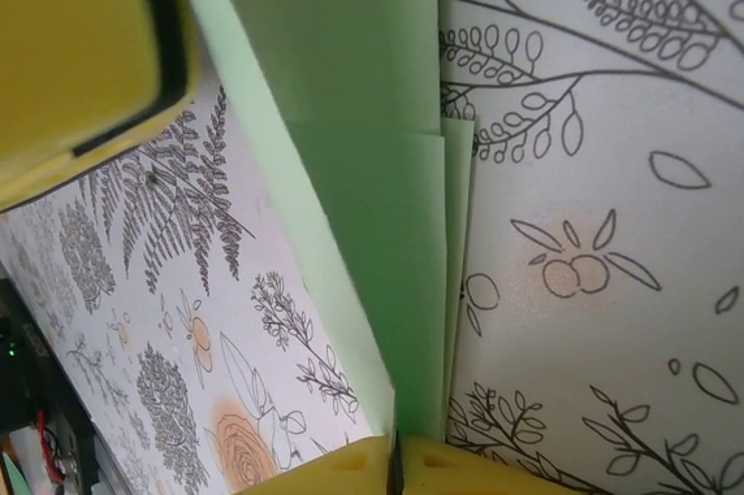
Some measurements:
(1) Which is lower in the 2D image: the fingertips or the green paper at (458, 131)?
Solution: the fingertips
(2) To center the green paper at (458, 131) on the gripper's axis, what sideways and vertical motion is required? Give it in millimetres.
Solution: right by 9mm; up by 58mm
